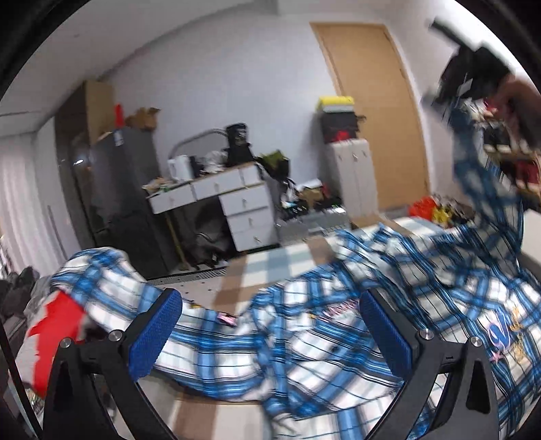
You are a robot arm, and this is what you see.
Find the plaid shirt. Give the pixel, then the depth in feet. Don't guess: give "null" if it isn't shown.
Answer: x=304, y=339, 0.9 feet
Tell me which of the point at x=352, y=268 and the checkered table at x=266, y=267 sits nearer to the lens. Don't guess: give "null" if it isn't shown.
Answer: point at x=352, y=268
